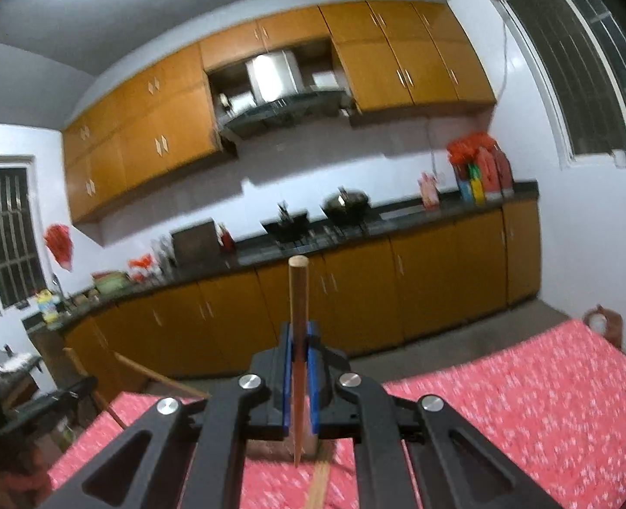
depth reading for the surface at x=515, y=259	5 feet
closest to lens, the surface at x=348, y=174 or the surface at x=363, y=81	the surface at x=363, y=81
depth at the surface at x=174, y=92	5 feet
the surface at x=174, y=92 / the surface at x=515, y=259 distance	8 feet
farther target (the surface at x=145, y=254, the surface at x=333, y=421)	the surface at x=145, y=254
